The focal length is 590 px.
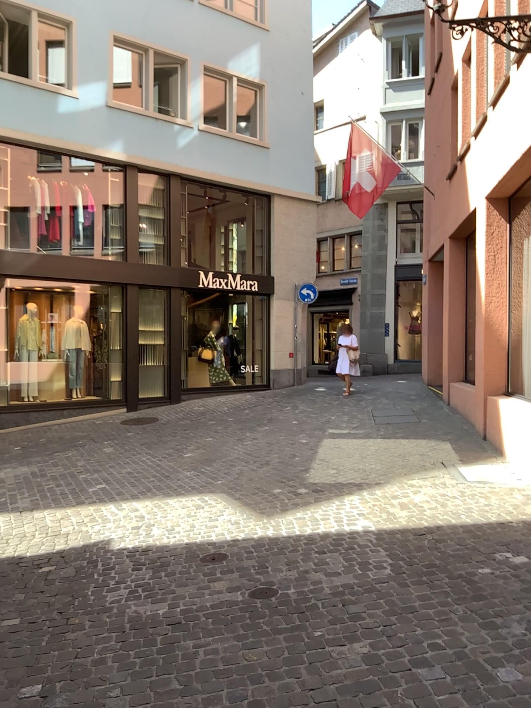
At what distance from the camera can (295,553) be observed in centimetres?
415

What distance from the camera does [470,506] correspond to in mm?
4922

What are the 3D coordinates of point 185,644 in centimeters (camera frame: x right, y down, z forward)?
(-41, 147, 296)

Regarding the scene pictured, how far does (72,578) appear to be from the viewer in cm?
400

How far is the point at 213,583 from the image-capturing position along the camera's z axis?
3717 millimetres

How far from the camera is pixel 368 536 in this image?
14.4 ft

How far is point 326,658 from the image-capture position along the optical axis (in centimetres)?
272

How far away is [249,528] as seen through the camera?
4.83m

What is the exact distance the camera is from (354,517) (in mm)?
4863

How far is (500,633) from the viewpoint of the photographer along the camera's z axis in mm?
2855

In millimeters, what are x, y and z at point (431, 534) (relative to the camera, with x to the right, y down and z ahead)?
(1208, 1333, 4324)

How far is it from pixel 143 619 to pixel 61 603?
65cm

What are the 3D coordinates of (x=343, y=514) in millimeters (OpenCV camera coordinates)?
(640, 1362, 4945)

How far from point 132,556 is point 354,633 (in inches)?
78.8
